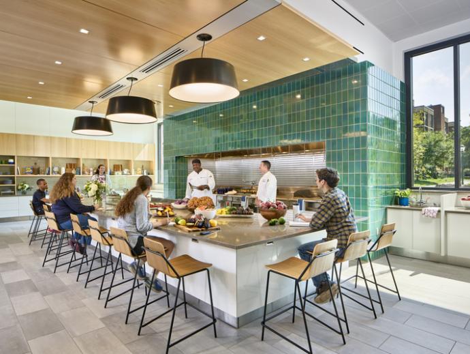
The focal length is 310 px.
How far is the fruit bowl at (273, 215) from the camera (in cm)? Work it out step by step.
Opposite edges: (259, 212), (286, 212)
Real size ≈ 27.2 cm
Size in the image = 286 - 259 = 27 px
Depth = focal length × real size / size in the image = 310 × 27.2 / 27 = 312.3 cm
